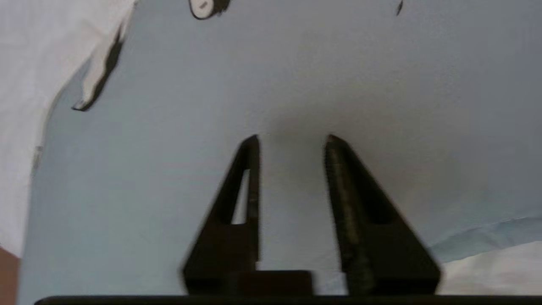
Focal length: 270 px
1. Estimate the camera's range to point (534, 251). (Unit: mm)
209
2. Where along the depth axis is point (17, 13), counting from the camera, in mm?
626
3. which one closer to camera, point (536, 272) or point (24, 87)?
point (536, 272)
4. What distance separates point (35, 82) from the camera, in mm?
567
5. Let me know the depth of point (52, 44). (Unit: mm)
555
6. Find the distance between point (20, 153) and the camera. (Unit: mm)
566
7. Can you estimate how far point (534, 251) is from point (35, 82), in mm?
816
